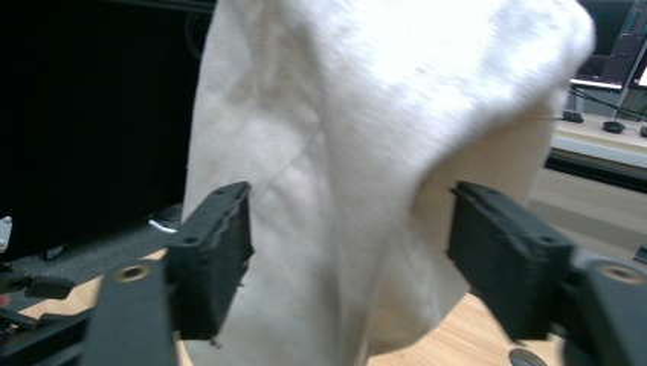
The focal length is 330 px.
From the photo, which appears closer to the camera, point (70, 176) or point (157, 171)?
point (70, 176)

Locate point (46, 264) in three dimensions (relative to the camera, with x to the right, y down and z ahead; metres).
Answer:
(-1.159, 0.340, 1.382)

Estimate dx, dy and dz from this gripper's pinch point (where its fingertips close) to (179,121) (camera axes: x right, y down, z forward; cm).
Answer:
(-65.0, -29.0, 137.0)

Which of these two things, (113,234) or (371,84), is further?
(113,234)

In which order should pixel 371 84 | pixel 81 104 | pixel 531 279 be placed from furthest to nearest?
pixel 81 104, pixel 371 84, pixel 531 279

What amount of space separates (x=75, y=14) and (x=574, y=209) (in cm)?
185.8

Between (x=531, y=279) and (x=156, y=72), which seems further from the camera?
(x=156, y=72)

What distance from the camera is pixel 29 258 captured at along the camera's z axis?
136.4 cm

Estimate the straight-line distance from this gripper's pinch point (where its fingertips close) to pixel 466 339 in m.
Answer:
0.447

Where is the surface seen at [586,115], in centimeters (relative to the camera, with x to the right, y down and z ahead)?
(121.3, -31.6, 150.5)

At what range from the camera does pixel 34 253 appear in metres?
1.276

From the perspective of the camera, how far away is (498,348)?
44.9cm

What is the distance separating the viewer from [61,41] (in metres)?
1.022

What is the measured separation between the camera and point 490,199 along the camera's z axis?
8.7 centimetres

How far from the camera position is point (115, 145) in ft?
4.318

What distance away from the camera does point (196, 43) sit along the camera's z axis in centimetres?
137.0

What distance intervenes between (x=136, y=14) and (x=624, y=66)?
1880mm

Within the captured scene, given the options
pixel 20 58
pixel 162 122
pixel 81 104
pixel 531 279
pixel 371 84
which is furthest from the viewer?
pixel 162 122

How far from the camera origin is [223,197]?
0.095 m

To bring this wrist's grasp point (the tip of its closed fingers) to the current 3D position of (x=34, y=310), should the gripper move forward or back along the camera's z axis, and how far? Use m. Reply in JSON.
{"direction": "forward", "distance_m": 0.322}

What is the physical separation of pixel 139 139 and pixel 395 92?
1519 millimetres

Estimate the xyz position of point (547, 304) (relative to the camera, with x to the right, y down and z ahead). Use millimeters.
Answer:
(47, 25, 68)

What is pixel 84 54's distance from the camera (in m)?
1.085

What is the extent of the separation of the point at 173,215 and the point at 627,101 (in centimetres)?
228.7

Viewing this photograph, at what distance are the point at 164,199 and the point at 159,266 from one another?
5.660 feet

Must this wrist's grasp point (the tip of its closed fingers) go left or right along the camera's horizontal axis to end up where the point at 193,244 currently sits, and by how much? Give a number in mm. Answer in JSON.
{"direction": "left", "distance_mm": 36}

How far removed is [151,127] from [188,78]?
260mm
